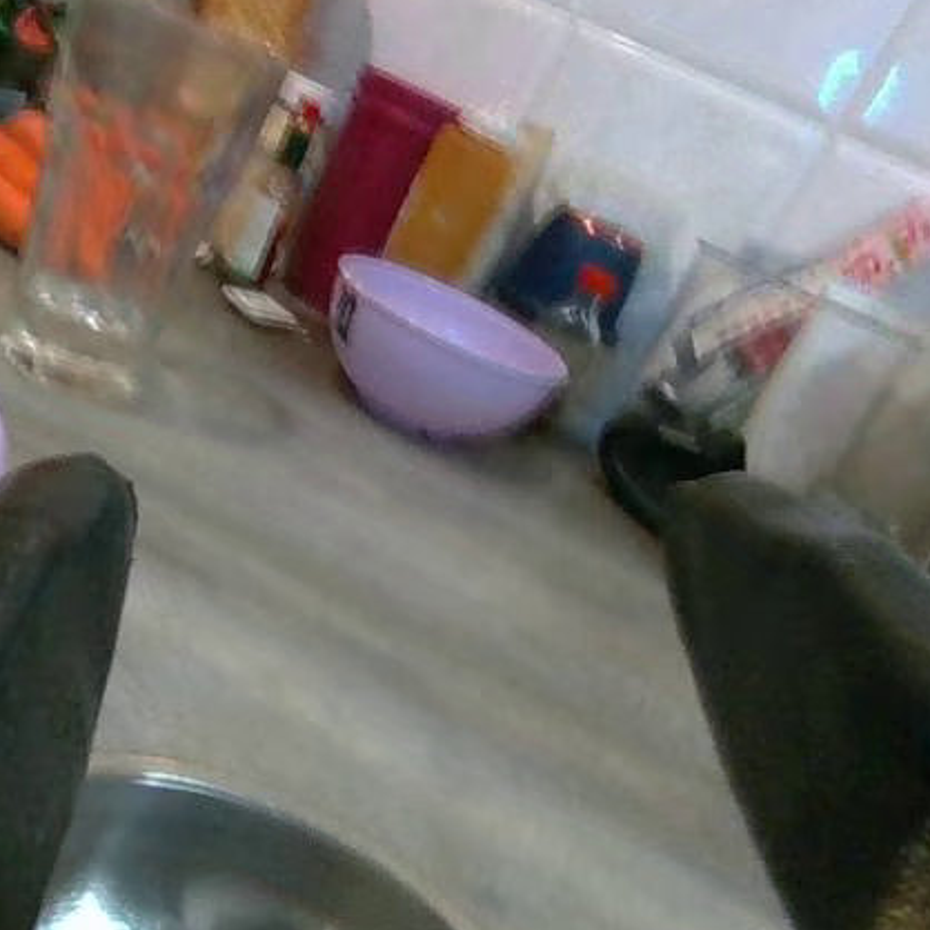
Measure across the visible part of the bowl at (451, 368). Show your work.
Actual size ~ 12.5 cm
Edges: (330, 316), (542, 407)
Size in the image = sqrt((542 - 330)**2 + (407 - 316)**2) = 231 px
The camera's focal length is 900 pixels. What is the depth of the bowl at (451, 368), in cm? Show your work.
Depth = focal length * actual size / size in the image = 900 * 12.5 / 231 = 48.7 cm
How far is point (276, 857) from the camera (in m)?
0.17
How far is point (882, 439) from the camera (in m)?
0.54
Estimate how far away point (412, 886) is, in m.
0.16
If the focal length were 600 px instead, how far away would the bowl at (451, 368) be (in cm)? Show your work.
Depth = focal length * actual size / size in the image = 600 * 12.5 / 231 = 32.5 cm
